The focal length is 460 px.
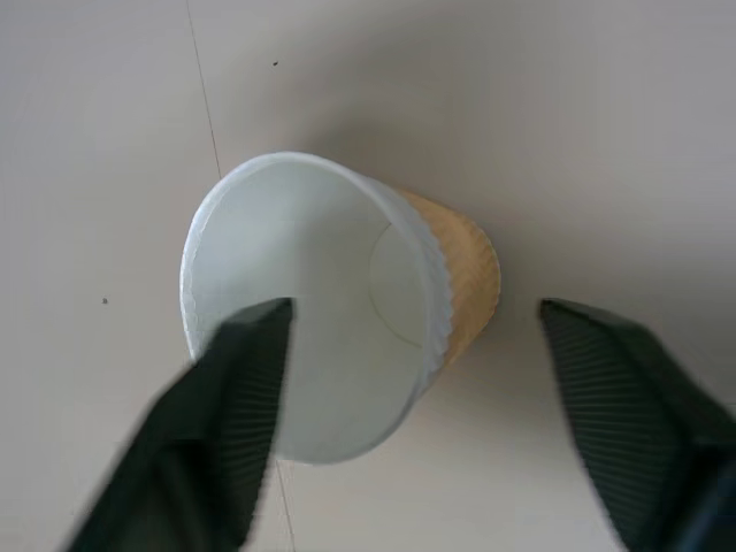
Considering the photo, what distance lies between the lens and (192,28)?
0.824 feet

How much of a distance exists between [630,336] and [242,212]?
102mm

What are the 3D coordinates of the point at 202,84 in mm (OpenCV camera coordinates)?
(-93, -109, 252)

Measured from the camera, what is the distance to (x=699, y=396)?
2.50 inches

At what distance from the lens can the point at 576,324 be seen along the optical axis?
0.089 m

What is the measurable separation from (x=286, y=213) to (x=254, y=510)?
86 mm

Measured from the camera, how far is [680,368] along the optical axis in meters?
0.068

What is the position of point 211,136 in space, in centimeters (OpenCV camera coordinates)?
(-8.9, -8.0, 25.3)

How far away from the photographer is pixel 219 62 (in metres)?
0.243

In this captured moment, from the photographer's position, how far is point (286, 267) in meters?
0.149

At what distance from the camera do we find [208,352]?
7.3 cm

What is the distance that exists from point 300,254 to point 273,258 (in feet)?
0.034

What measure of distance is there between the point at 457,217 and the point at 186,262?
0.093 m

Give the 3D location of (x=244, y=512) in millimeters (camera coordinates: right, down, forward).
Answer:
(-21, 39, 74)

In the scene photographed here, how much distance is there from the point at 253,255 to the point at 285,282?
0.58 inches

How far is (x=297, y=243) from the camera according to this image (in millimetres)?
148

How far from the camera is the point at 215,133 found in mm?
251
